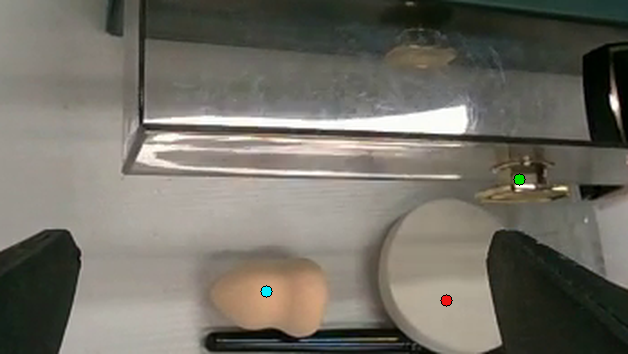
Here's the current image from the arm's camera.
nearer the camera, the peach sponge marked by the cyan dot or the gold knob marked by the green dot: The gold knob
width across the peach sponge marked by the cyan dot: 0.036 m
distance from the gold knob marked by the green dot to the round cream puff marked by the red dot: 0.116 m
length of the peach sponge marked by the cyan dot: 0.058 m
